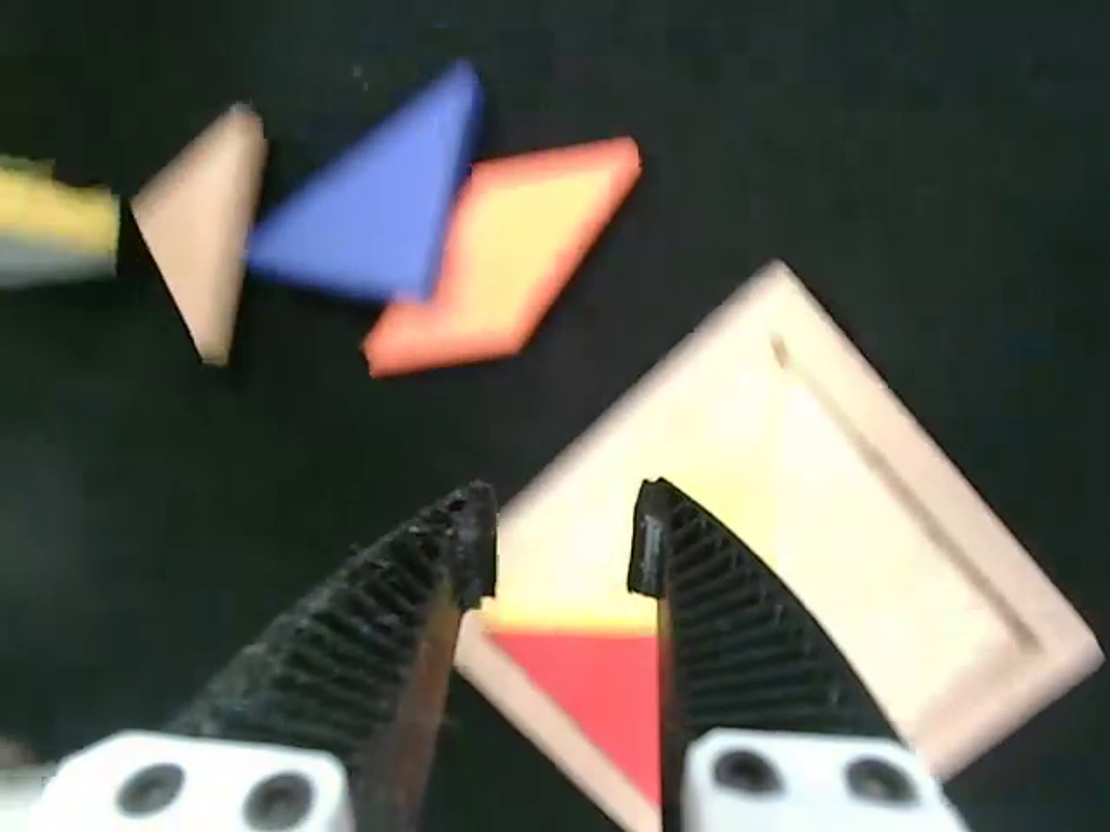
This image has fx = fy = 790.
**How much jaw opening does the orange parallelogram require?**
Probably around 3.0cm.

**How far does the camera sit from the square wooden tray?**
It's 19.7cm away.

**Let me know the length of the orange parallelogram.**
Best guess, 6.4cm.

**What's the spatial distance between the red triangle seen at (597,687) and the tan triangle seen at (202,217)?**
Somewhere around 15.1cm.

